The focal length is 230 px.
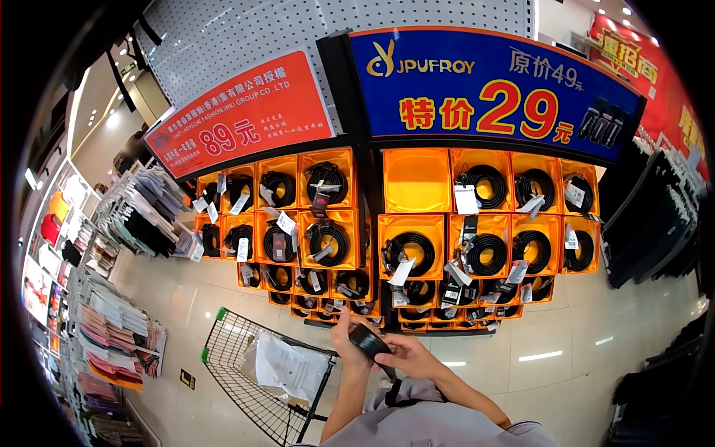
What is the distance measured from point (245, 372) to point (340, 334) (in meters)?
1.16

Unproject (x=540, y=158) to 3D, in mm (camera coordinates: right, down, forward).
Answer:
(438, -205, 432)

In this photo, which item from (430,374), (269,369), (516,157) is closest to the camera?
(430,374)

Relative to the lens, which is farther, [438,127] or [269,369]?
[269,369]

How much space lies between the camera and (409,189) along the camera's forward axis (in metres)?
0.53

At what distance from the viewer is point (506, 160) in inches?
17.32

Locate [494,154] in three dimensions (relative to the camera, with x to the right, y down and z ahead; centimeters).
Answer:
(29.2, -19.4, 44.3)

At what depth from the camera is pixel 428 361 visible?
343 mm

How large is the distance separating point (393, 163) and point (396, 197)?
8.3cm

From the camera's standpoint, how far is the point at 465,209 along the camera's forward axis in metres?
0.44

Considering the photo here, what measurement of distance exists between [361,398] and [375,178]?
46.1cm

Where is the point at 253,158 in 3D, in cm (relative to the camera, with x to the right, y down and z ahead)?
(-31.6, -22.0, 54.2)

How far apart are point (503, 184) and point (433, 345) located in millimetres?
1328

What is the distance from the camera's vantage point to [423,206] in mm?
535

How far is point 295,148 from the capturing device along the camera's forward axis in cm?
50.1

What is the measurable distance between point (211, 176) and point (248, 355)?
3.335 ft

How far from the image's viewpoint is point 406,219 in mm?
520

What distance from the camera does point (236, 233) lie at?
0.62m

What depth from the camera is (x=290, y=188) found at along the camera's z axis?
57.0cm

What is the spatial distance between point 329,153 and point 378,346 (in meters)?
0.45

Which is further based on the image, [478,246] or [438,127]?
[478,246]

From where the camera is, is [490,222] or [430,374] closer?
[430,374]

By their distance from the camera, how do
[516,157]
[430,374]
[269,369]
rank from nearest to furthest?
[430,374], [516,157], [269,369]
